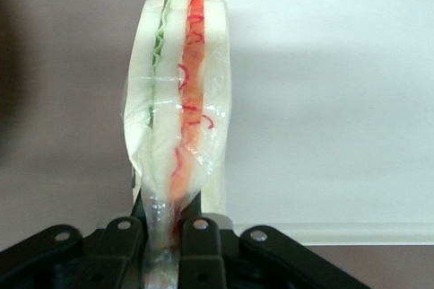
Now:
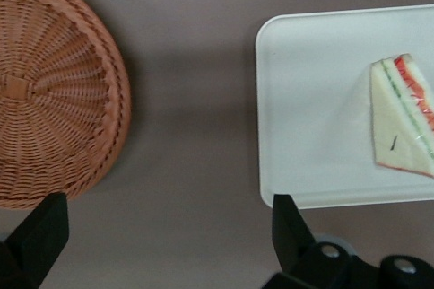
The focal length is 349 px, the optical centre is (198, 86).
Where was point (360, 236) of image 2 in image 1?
hidden
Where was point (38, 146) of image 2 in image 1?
out of view
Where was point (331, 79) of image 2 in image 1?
[302, 69]
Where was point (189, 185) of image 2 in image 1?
[98, 201]
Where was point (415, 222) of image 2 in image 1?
[397, 268]
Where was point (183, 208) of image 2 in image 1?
[89, 232]
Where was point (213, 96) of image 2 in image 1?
hidden
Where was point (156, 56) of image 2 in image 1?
[54, 15]
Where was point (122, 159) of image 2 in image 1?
[3, 159]
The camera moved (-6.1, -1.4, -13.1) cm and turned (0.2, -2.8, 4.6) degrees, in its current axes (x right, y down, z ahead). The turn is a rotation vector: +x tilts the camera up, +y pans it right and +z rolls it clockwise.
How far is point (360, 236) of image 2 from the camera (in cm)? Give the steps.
Same point in image 1: hidden, so can't triangulate
Depth by eye ≈ 50.1 cm
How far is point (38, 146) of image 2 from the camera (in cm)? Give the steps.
Same point in image 1: out of view, so can't triangulate
Depth by eye ≈ 45.3 cm
